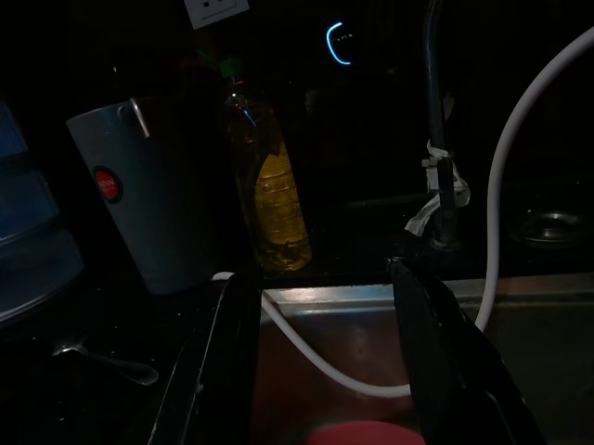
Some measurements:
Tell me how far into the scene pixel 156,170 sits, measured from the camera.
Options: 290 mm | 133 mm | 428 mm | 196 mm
428 mm
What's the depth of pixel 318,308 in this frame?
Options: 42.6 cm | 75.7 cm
42.6 cm
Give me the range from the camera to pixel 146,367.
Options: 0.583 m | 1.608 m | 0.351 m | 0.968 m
0.351 m
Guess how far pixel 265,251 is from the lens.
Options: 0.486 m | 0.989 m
0.486 m
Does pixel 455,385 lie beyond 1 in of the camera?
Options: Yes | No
Yes
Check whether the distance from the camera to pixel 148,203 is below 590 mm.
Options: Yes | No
Yes
